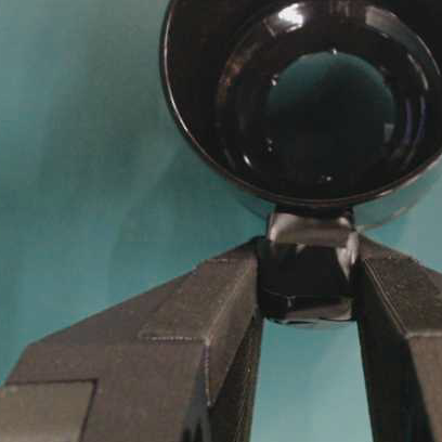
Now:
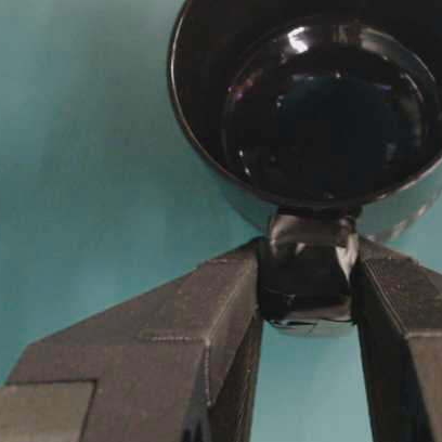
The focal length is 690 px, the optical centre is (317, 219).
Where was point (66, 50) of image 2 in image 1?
[64, 45]
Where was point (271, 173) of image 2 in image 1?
[270, 168]
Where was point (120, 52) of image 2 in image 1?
[119, 46]
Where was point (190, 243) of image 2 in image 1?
[190, 237]
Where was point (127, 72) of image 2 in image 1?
[125, 66]
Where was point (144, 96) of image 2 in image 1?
[143, 91]
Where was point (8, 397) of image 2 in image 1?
on the gripper
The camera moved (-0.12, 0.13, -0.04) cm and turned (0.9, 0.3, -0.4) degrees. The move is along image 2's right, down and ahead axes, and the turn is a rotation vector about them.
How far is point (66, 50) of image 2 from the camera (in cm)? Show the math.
Same point in image 1: (64, 45)
Lens distortion: small
Without the rotation = (64, 45) rotated by (-0.9, -0.3, 0.4) degrees = (62, 54)
Shift in x = 62 - 66 = -4 px, too small to triangulate
Depth by eye ≈ 21.9 cm
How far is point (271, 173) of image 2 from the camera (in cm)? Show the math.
Same point in image 1: (270, 168)
Lens distortion: small
Without the rotation = (270, 168) rotated by (-0.9, -0.3, 0.4) degrees = (267, 179)
Shift in y = 179 - 173 = 6 px, too small to triangulate
Depth by eye ≈ 18.7 cm
